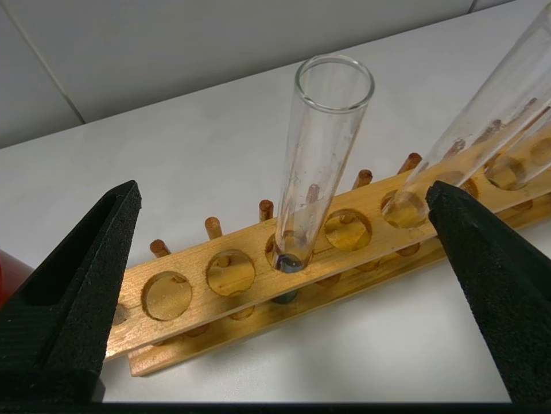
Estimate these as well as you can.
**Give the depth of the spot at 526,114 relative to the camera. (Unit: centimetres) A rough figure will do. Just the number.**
11

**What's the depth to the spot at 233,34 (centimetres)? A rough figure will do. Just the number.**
31

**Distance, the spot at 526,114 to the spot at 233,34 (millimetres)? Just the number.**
251

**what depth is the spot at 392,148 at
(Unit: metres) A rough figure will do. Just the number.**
0.30

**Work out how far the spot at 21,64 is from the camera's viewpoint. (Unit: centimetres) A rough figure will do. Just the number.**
26

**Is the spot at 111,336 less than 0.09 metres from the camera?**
no

